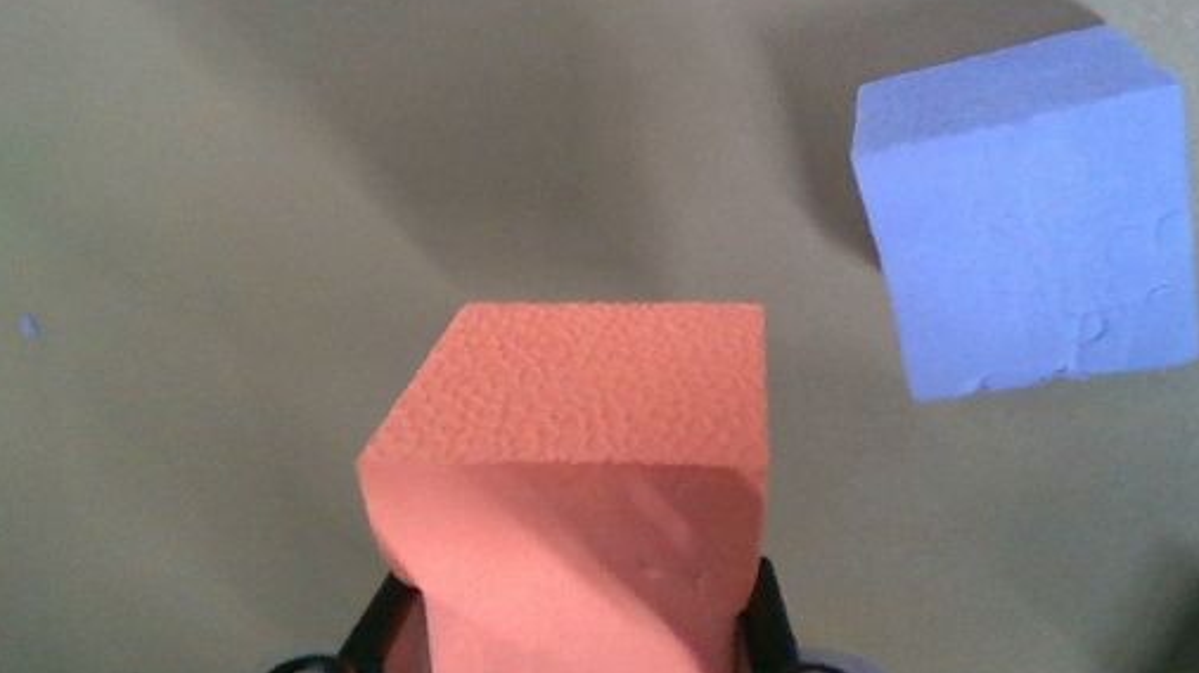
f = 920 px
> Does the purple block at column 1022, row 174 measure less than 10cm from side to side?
Yes
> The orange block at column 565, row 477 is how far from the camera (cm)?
I'd estimate 12.5cm.
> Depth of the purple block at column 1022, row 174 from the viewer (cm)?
17.6cm, roughly.
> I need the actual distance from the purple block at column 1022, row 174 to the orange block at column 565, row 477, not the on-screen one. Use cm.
I get 10.8cm.
